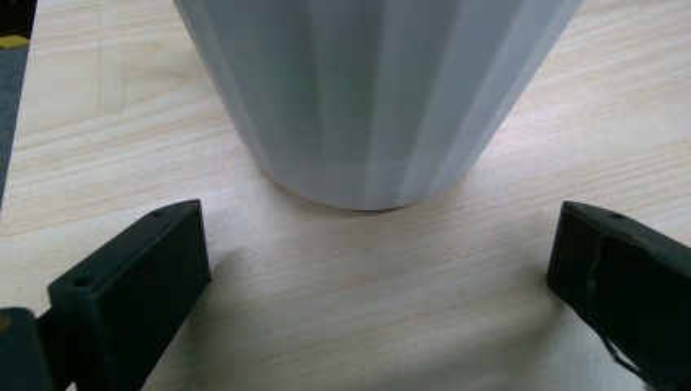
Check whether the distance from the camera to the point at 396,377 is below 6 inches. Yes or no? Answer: Yes
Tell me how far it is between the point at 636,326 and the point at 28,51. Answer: 8.2 inches
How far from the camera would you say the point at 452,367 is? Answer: 3.5 inches
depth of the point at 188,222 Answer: 3.0 inches
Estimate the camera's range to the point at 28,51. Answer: 5.5 inches
